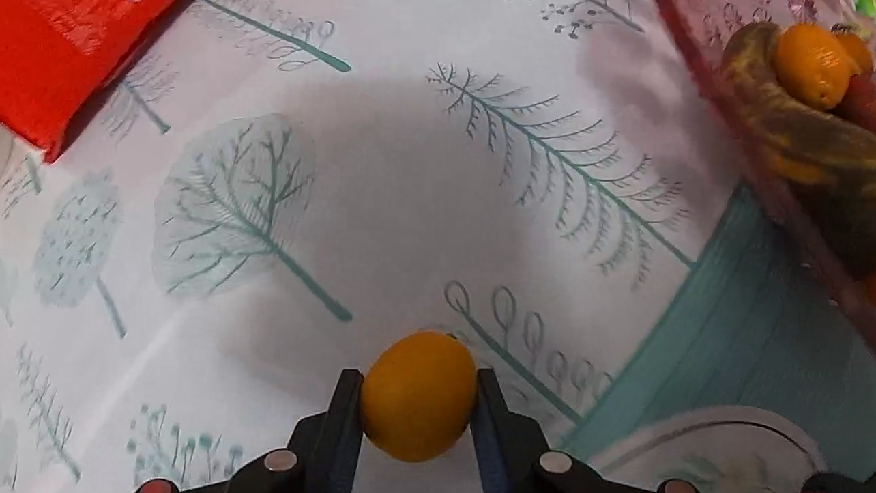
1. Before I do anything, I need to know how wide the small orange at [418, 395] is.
I'd say 2.9 cm.
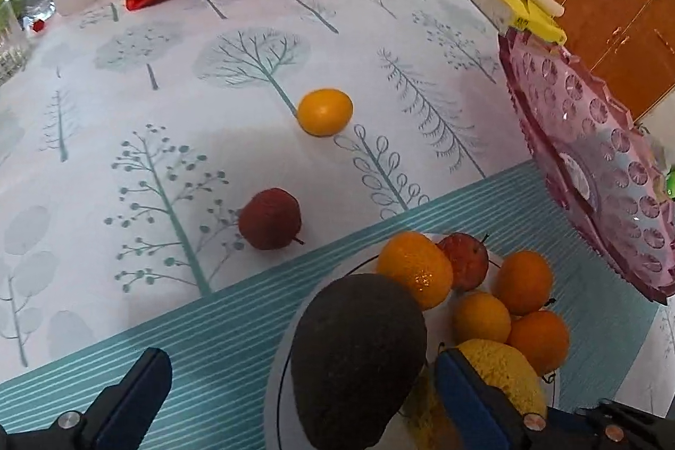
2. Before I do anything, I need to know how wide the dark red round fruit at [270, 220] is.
I'd say 3.1 cm.
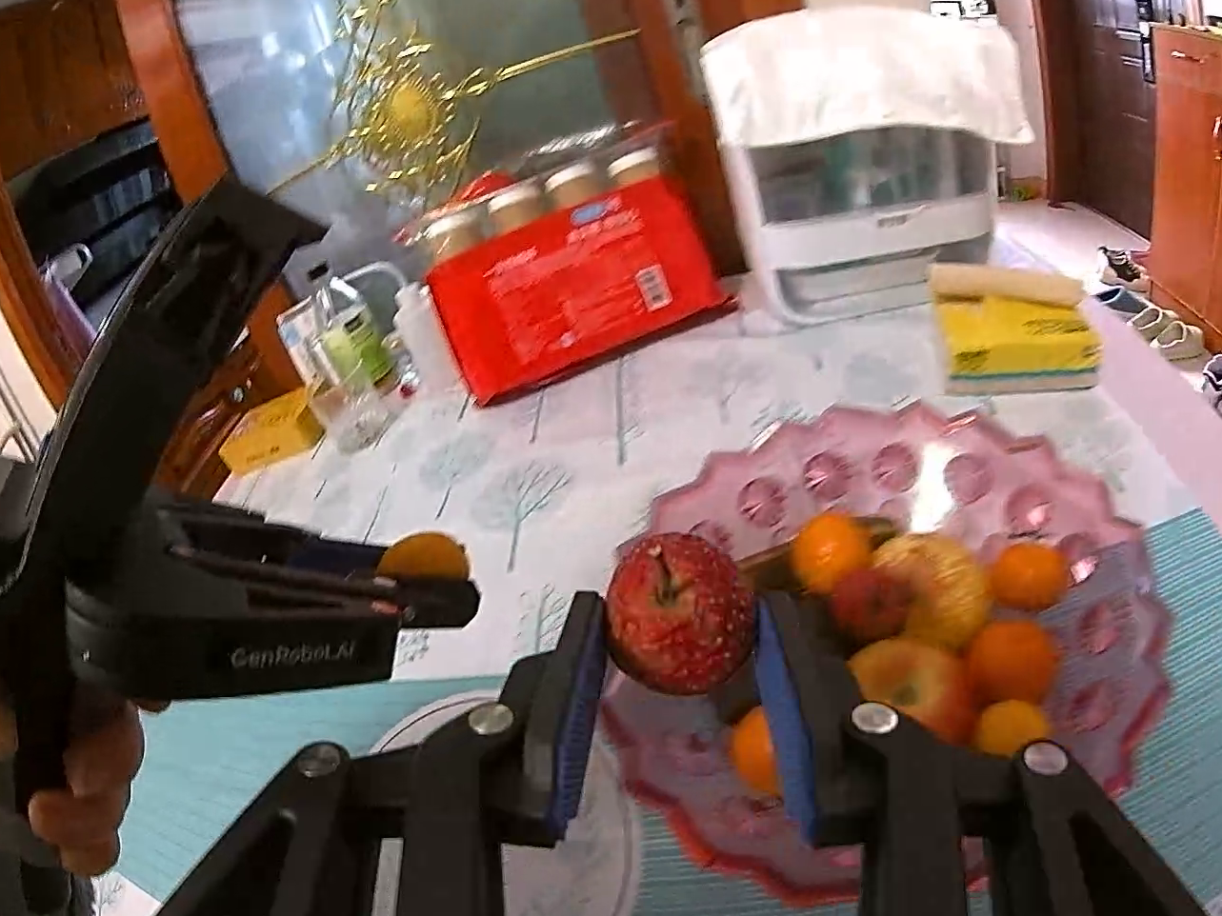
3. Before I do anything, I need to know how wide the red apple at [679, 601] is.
I'd say 2.8 cm.
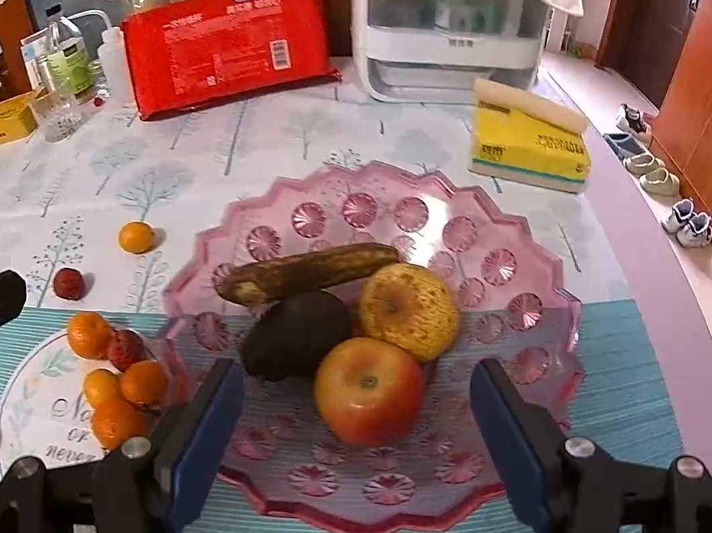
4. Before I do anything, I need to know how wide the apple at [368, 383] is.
I'd say 6.4 cm.
